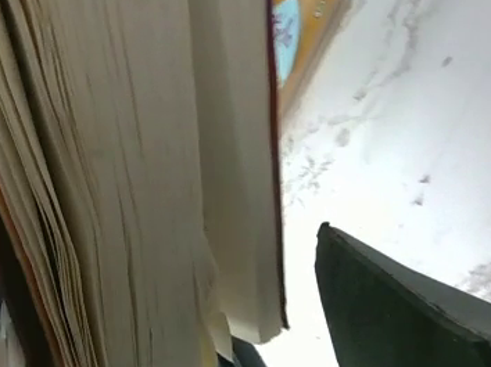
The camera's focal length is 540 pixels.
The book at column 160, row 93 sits 0.07 metres from the gripper's fingertips.
